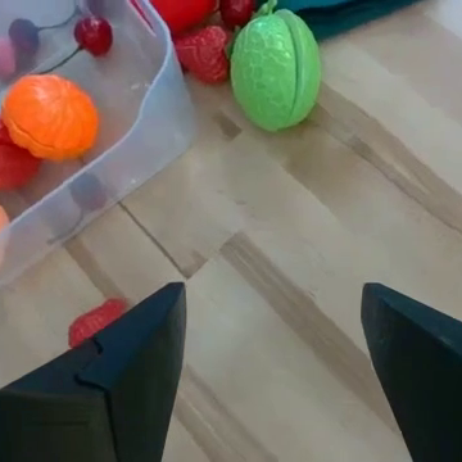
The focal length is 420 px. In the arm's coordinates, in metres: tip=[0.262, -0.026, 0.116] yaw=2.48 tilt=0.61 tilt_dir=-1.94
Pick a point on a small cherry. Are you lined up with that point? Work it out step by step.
Small cherry: at (91, 30)
Going straight down, the gripper lands at: (311, 313)
Gap right in the picture ~ -0.132 m
Gap up in the picture ~ 0.178 m
Picture right, in the arm's axes = (cos(yaw), sin(yaw)) = (cos(2.48), sin(2.48)) = (-0.789, 0.614)
Picture up, in the arm's axes = (-sin(yaw), cos(yaw)) = (-0.614, -0.789)
Move = gap right * picture right + gap up * picture up = -0.132 * (-0.789, 0.614) + 0.178 * (-0.614, -0.789) = (-0.005, -0.221) m
Target = tip + move = (0.262, -0.026) + (-0.005, -0.221) = (0.257, -0.247) m
Length of the move = sqrt((-0.005)**2 + (-0.221)**2) = 0.221 m
Lined up (within 0.02 m)? 0.221 >= 0.02, so no
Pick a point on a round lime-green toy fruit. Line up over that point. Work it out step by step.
Round lime-green toy fruit: at (275, 55)
Going straight down, the gripper lands at: (311, 313)
Gap right in the picture ~ -0.012 m
Gap up in the picture ~ 0.131 m
Picture right, in the arm's axes = (cos(yaw), sin(yaw)) = (cos(2.48), sin(2.48)) = (-0.789, 0.614)
Picture up, in the arm's axes = (-sin(yaw), cos(yaw)) = (-0.614, -0.789)
Move = gap right * picture right + gap up * picture up = -0.012 * (-0.789, 0.614) + 0.131 * (-0.614, -0.789) = (-0.071, -0.111) m
Target = tip + move = (0.262, -0.026) + (-0.071, -0.111) = (0.191, -0.137) m
Length of the move = sqrt((-0.071)**2 + (-0.111)**2) = 0.132 m
Lined up before moving (within 0.02 m)? 0.132 >= 0.02, so no
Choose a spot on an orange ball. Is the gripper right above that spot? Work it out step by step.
Orange ball: at (49, 109)
Going straight down, the gripper lands at: (311, 313)
Gap right in the picture ~ -0.137 m
Gap up in the picture ~ 0.109 m
Picture right, in the arm's axes = (cos(yaw), sin(yaw)) = (cos(2.48), sin(2.48)) = (-0.789, 0.614)
Picture up, in the arm's axes = (-sin(yaw), cos(yaw)) = (-0.614, -0.789)
Move = gap right * picture right + gap up * picture up = -0.137 * (-0.789, 0.614) + 0.109 * (-0.614, -0.789) = (0.041, -0.170) m
Target = tip + move = (0.262, -0.026) + (0.041, -0.170) = (0.303, -0.196) m
Length of the move = sqrt(0.041**2 + (-0.170)**2) = 0.175 m
Lined up (within 0.02 m)? 0.175 >= 0.02, so no
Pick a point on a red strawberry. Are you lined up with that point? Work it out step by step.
Red strawberry: at (200, 46)
Going straight down, the gripper lands at: (311, 313)
Gap right in the picture ~ -0.058 m
Gap up in the picture ~ 0.155 m
Picture right, in the arm's axes = (cos(yaw), sin(yaw)) = (cos(2.48), sin(2.48)) = (-0.789, 0.614)
Picture up, in the arm's axes = (-sin(yaw), cos(yaw)) = (-0.614, -0.789)
Move = gap right * picture right + gap up * picture up = -0.058 * (-0.789, 0.614) + 0.155 * (-0.614, -0.789) = (-0.049, -0.158) m
Target = tip + move = (0.262, -0.026) + (-0.049, -0.158) = (0.213, -0.184) m
Length of the move = sqrt((-0.049)**2 + (-0.158)**2) = 0.165 m
Lined up (within 0.02 m)? 0.165 >= 0.02, so no
